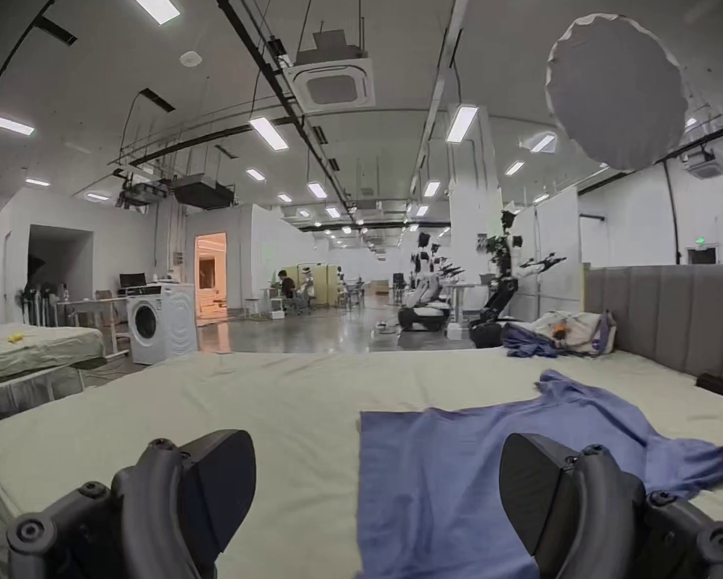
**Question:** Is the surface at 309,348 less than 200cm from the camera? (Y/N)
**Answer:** N.

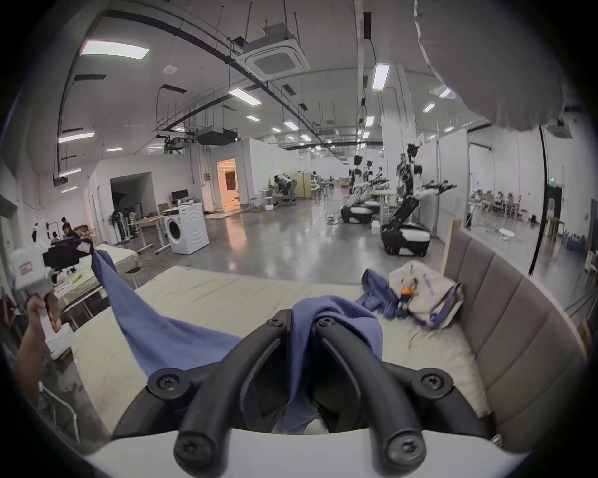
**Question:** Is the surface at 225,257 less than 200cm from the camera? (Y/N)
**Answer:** N.

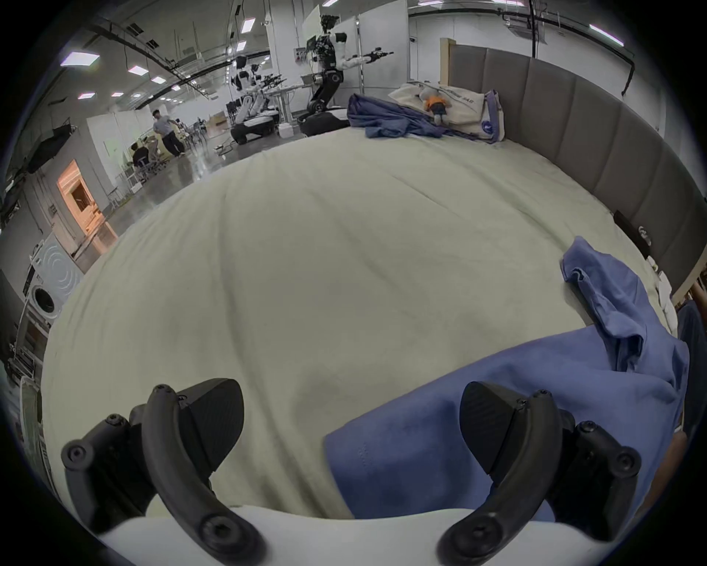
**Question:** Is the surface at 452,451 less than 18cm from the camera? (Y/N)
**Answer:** Y.

